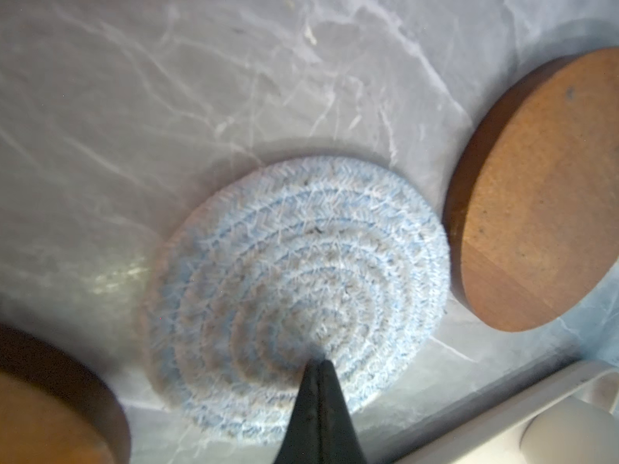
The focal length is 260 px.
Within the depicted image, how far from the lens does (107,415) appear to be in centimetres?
8.1

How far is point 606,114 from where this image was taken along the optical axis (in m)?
0.089

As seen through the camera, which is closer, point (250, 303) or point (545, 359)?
point (250, 303)

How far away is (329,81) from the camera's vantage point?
71mm

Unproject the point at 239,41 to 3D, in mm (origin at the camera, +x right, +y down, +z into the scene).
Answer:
(-17, -43, 63)

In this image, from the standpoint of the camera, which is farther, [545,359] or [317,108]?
[545,359]

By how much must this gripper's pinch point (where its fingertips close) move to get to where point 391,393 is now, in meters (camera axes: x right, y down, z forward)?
(0.037, 0.024, 0.031)

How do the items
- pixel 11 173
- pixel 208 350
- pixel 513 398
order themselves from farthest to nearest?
pixel 513 398 → pixel 208 350 → pixel 11 173

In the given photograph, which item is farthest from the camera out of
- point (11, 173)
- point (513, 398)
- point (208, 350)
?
point (513, 398)

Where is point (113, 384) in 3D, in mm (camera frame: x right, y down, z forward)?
(-61, 44, 84)

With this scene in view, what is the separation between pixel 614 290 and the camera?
0.511 feet

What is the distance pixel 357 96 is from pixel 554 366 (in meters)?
0.210

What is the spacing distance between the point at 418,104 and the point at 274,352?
90mm

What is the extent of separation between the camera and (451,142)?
0.290 ft

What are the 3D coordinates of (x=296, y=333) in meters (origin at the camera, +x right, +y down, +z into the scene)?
(-0.004, 0.032, 0.089)

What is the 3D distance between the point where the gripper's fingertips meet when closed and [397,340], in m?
0.035

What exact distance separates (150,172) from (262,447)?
0.112 meters

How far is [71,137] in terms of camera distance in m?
0.061

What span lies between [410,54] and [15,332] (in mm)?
129

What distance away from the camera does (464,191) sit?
86mm

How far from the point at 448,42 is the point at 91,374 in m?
0.142

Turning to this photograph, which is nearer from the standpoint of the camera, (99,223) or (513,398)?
(99,223)

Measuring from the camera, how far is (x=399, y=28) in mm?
72

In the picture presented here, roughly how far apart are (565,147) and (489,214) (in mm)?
36

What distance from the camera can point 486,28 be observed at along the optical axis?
0.257 ft

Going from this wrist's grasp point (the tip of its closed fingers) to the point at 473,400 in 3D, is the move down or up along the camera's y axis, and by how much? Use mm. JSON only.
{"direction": "down", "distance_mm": 43}

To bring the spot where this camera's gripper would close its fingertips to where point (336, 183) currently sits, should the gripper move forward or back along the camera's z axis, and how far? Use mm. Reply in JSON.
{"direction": "back", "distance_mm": 18}
